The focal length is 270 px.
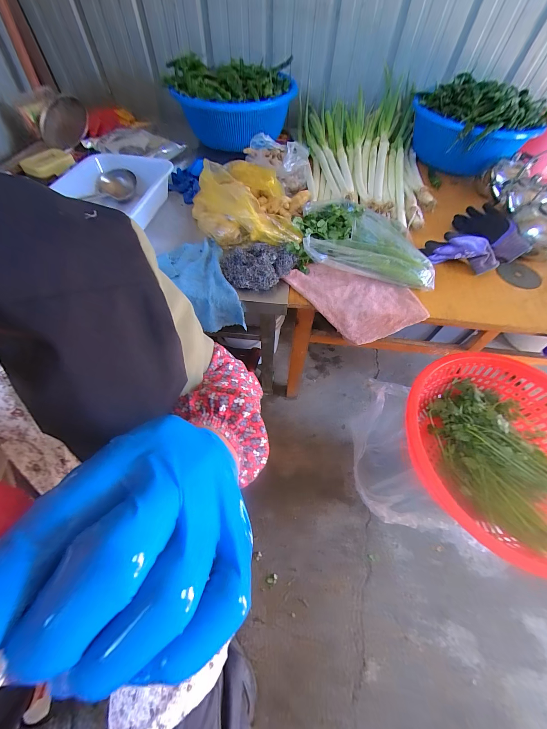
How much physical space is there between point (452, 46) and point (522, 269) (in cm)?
89.3

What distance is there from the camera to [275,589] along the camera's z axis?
73.9 centimetres

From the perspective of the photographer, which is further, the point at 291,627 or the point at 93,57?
the point at 93,57

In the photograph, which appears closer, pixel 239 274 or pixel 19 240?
pixel 19 240

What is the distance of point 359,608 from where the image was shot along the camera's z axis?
72.8cm

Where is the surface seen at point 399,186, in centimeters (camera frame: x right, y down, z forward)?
(41.8, -59.1, 89.4)

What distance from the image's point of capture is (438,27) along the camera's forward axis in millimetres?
889

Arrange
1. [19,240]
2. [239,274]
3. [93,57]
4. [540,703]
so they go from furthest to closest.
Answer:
[93,57], [540,703], [239,274], [19,240]

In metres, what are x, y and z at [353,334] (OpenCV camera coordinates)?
(0.190, -0.072, 0.641)

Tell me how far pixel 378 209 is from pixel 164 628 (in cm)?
87.9

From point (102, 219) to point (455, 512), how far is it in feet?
2.209

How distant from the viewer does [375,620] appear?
71.6 centimetres

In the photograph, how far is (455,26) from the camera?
0.892m

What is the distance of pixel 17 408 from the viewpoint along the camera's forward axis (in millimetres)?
156

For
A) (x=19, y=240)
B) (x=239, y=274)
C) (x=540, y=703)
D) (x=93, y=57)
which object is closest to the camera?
(x=19, y=240)

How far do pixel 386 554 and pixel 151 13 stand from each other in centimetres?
216.4

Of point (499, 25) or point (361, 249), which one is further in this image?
point (499, 25)

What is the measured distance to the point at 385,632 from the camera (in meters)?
0.705

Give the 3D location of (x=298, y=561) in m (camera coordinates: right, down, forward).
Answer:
(0.072, 0.567, 0.774)

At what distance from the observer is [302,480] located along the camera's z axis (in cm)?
88.4

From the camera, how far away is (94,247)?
0.554 feet

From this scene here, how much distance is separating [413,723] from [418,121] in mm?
1693

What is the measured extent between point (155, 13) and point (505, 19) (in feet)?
4.292
